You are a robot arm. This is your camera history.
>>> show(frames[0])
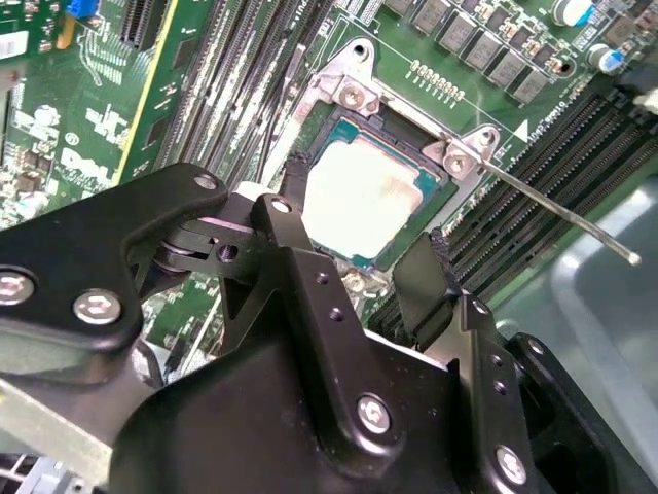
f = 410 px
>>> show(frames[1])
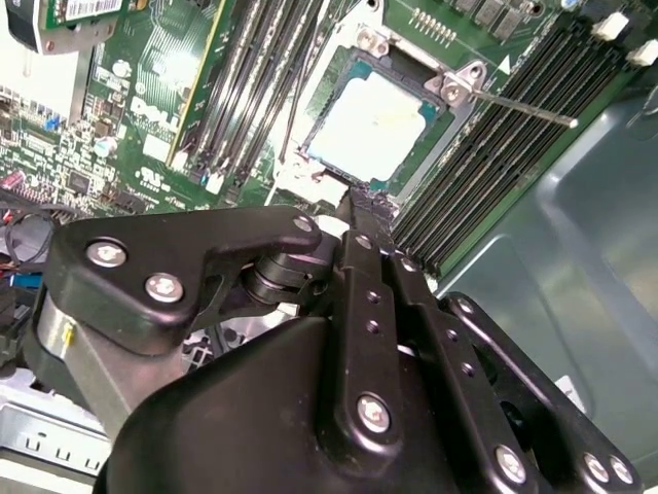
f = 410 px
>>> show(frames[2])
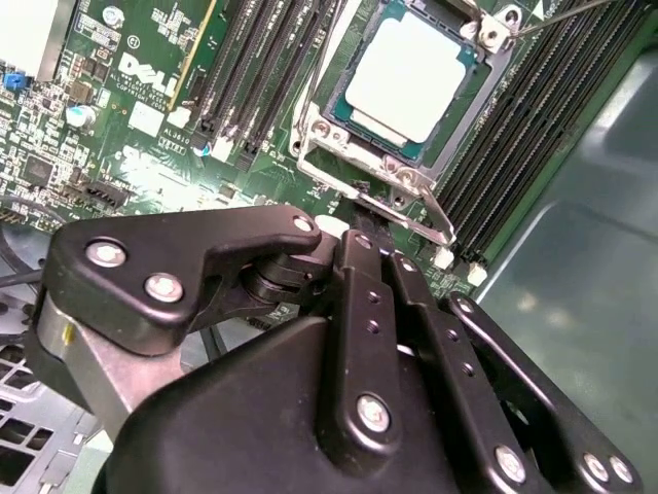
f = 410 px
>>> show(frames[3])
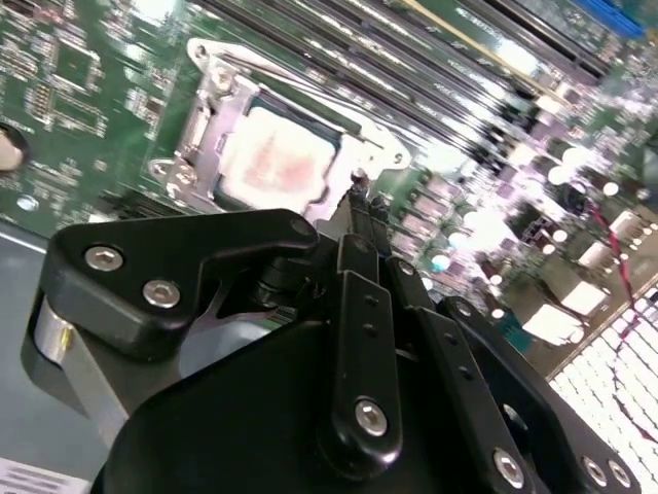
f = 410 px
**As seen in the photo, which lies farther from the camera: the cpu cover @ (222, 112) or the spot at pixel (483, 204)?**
The spot at pixel (483, 204)

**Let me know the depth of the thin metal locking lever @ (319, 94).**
17.0 centimeters

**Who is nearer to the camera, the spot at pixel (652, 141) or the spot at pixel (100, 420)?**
The spot at pixel (100, 420)

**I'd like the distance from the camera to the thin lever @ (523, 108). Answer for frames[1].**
14.9 centimeters

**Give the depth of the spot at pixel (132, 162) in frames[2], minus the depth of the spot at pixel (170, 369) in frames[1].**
11.9 centimeters

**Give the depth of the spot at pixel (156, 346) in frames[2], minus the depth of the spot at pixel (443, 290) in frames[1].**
-18.6 centimeters

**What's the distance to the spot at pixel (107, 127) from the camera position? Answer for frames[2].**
18.4 centimeters

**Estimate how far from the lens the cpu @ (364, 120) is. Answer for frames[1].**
19.6 centimeters

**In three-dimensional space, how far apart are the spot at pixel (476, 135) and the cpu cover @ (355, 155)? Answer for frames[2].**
5.9 centimeters

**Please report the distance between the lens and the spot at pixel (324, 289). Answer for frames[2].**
11.3 centimeters

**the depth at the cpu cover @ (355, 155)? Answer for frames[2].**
18.9 centimeters

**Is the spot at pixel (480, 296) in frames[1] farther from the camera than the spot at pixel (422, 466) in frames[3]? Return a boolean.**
True

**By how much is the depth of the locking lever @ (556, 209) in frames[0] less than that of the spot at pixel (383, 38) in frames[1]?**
6.7 centimeters

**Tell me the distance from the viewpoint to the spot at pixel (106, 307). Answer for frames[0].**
6.0 centimeters

